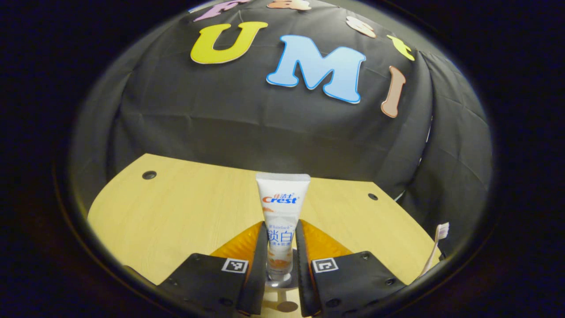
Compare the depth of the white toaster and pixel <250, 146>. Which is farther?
The camera can't see the white toaster from here.
depth check: pixel <186, 107> vs the white toothpaste tube, which is farther
My answer is pixel <186, 107>.
